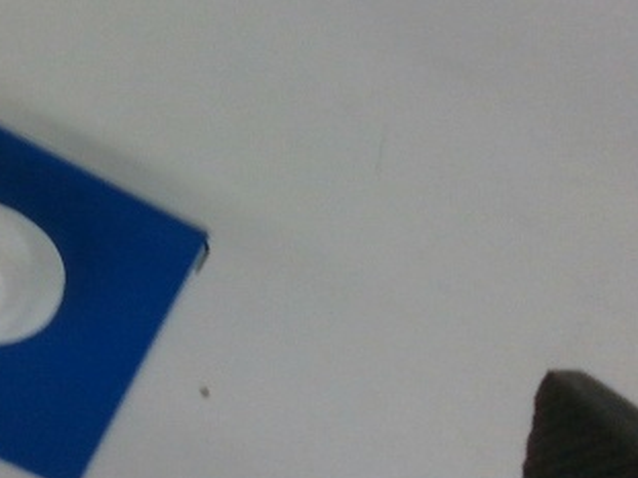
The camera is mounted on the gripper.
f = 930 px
Of pixel [575, 460] and pixel [384, 468], the camera is closer to pixel [575, 460].
From where the picture was taken, pixel [520, 411] is about 35.1 centimetres away.
The distance from the camera to pixel [146, 271] is 31.9 centimetres.
In camera coordinates, pixel [468, 17] has a depth of 34.2 centimetres.
The 3D distance between pixel [333, 339] and pixel [13, 440] comes to 11.6 centimetres.
Pixel [333, 339] lies at roughly 33.6 centimetres from the camera.
